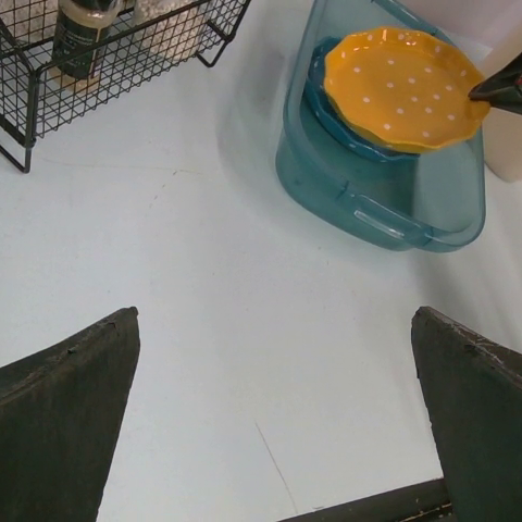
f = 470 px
Is the orange dotted dish at pixel (402, 78) narrow enough to fit between gripper fingers that open to 45 centimetres? Answer yes or no. Yes.
i want the orange dotted dish at pixel (402, 78) where the blue dish at pixel (351, 140) is. how far left/right, up/down and forward/back in camera terms? I need it in centimetres. Left 6.1 centimetres, down 7.4 centimetres, back 0.0 centimetres.
